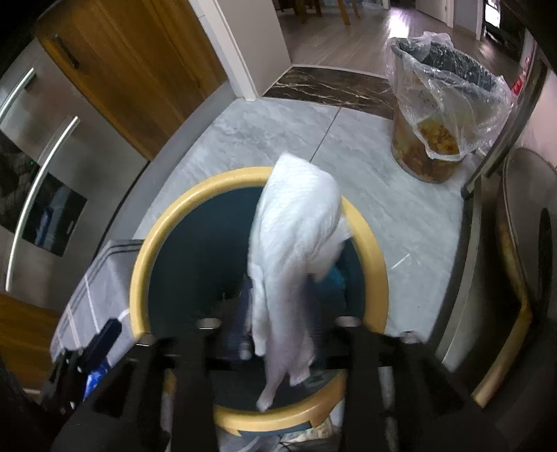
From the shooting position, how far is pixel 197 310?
0.910 feet

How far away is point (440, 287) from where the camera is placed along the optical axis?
13.29 inches

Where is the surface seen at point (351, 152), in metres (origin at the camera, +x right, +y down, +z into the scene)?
(0.189, -0.200, 0.510)

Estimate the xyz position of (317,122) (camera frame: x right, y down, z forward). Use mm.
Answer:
(116, -323, 582)

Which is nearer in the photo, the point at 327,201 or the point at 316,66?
the point at 327,201

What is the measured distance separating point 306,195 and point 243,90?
0.770 meters

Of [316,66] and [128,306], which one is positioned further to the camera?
[316,66]

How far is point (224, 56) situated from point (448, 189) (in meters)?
0.804

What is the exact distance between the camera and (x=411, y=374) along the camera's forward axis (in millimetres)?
48

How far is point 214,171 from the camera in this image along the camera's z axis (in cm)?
60.2

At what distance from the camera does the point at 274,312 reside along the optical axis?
0.114 metres

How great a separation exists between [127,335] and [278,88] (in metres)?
0.883

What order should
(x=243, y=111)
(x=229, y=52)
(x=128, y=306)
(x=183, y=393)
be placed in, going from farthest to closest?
(x=243, y=111) > (x=229, y=52) > (x=128, y=306) > (x=183, y=393)

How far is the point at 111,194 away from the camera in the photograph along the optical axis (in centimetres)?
47.8

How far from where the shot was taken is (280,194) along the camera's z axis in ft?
0.440

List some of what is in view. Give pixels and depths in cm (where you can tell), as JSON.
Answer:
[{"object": "bin", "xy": [191, 255], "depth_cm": 26.1}, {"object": "white paper towel", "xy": [292, 243], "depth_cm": 12.3}, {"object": "clear plastic bag", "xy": [442, 115]}]

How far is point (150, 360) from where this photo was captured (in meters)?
0.056

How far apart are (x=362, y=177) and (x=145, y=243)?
1.516 feet
